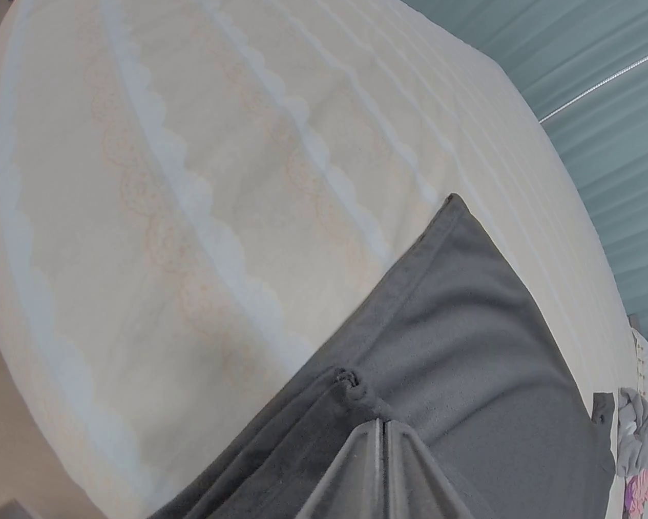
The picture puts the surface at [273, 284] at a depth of 118 mm.
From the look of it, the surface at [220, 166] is 124 mm from the camera.
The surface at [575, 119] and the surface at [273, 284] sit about 1633 mm from each other.
